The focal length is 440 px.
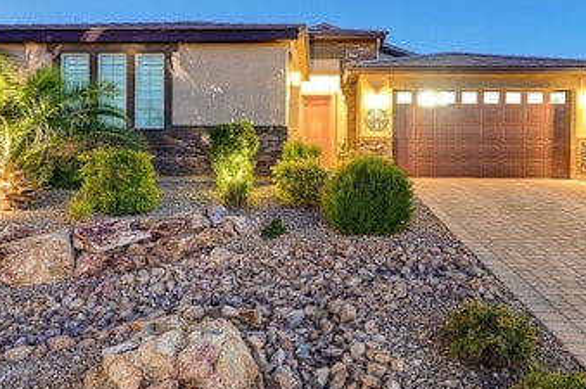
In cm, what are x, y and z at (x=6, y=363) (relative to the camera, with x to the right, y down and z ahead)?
(-219, 128, 363)

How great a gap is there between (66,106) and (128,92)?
2874 mm

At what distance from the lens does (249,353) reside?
277 cm

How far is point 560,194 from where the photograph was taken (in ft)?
29.5

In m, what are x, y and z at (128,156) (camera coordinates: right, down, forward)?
(-2.20, -0.54, 6.04)

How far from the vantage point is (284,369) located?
115 inches

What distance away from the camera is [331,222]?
542 cm

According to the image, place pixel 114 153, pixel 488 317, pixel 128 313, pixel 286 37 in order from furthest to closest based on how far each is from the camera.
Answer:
pixel 286 37, pixel 114 153, pixel 128 313, pixel 488 317

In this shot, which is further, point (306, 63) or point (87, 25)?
point (306, 63)

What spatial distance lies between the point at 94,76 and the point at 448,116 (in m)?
8.88

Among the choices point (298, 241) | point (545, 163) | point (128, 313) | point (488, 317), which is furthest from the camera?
point (545, 163)

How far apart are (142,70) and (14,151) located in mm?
3932

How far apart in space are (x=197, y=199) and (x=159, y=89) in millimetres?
4111

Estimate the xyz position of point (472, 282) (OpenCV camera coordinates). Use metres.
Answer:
(1.62, 0.77, 3.97)

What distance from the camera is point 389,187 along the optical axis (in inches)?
203

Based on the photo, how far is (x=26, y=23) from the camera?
9854mm

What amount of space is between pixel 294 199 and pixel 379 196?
173cm

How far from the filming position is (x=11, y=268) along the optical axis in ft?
16.2

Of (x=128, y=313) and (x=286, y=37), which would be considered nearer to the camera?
(x=128, y=313)

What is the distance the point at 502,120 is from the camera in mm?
11550

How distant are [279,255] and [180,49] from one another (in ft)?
21.8

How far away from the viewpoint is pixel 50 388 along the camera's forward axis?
3.09 metres
